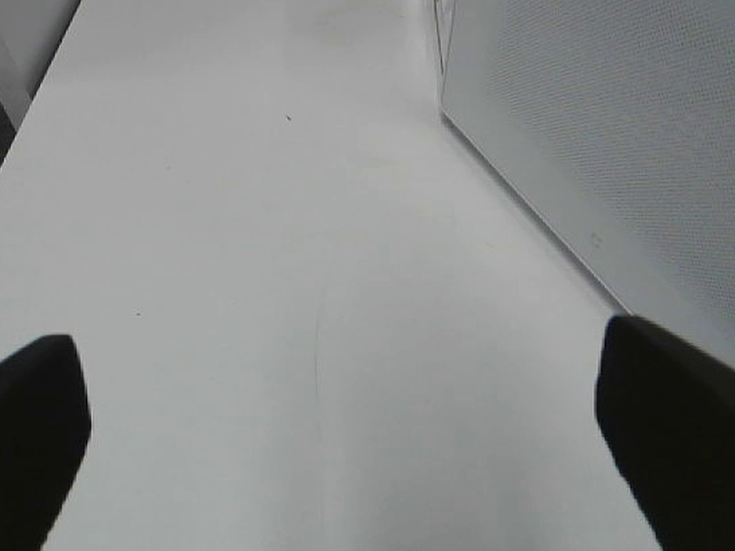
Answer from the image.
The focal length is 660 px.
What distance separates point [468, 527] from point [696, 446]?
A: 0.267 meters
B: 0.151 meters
A
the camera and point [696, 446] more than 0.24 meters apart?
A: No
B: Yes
A
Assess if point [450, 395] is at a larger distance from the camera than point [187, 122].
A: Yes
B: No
B
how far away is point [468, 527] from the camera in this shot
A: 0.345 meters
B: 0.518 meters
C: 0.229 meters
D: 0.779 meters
A
